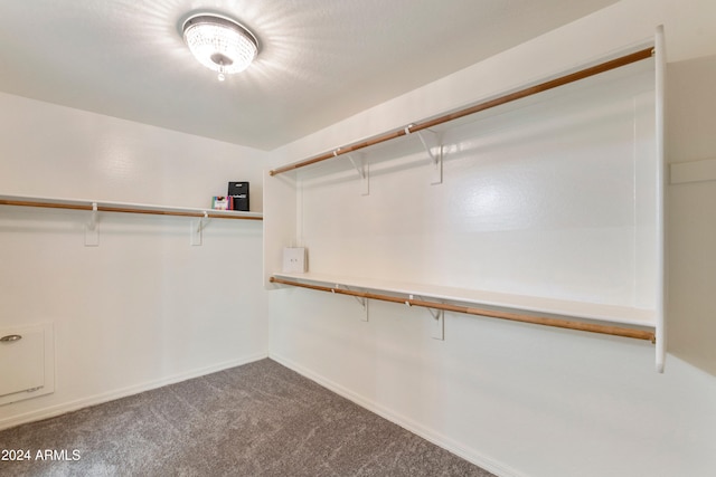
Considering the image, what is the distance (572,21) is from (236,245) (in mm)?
3110

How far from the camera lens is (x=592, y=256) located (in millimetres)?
1423

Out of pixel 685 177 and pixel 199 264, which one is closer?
pixel 685 177

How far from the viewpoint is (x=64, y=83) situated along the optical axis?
2.02 metres

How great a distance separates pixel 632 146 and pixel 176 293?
11.1ft

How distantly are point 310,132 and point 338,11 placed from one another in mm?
1566

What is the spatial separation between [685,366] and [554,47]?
4.96 ft

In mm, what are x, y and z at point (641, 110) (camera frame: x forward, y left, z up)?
(1305, -1193, 541)

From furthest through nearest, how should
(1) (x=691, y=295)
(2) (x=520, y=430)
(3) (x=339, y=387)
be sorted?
(3) (x=339, y=387) > (2) (x=520, y=430) > (1) (x=691, y=295)

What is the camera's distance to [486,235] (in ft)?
5.81

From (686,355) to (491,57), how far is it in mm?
1654

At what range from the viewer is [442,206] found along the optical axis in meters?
1.97

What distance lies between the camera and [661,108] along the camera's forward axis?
1008 mm

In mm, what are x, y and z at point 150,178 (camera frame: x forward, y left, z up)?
(2768, 1852, 539)

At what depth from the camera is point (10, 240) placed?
218 cm

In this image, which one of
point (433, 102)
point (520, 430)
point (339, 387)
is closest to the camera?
point (520, 430)

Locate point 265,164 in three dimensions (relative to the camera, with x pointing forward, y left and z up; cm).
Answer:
(353, 105, 84)

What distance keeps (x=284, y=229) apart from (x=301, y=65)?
5.01 feet

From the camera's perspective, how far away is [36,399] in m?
2.26

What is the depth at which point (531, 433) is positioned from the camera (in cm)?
160

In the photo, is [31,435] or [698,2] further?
[31,435]

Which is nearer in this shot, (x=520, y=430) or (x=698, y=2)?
(x=698, y=2)

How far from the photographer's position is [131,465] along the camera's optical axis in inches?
71.2
